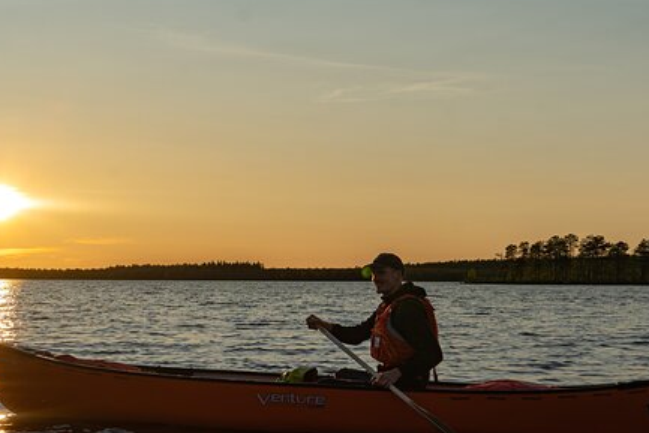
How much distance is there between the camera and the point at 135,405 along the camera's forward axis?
13.0 metres

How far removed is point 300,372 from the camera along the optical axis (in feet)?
41.5

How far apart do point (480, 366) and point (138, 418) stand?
11937 millimetres

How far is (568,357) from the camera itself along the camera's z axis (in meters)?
25.6

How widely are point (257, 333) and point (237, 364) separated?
12.4m

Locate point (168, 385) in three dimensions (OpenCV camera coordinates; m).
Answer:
(-2.06, 2.24, 12.67)

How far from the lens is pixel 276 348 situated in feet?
90.3

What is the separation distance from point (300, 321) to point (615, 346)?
19.1m

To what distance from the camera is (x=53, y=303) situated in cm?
7590

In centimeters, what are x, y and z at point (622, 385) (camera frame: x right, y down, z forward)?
(359, 205, 1184)

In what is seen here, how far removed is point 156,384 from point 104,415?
1.08m

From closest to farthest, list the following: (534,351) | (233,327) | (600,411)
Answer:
(600,411) → (534,351) → (233,327)

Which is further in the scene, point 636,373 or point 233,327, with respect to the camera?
point 233,327

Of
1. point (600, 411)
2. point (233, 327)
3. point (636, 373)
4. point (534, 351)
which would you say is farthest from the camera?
point (233, 327)

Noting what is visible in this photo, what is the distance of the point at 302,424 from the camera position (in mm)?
12354

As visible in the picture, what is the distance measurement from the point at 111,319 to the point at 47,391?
33029 millimetres

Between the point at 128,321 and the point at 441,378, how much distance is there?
85.0 feet

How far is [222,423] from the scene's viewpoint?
1259cm

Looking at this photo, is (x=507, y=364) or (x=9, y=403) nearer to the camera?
(x=9, y=403)

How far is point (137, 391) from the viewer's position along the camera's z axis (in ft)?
42.3

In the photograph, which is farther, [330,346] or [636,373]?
[330,346]

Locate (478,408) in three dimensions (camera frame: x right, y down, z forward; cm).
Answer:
(189, 236, 1193)

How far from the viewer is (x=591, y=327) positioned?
135 ft
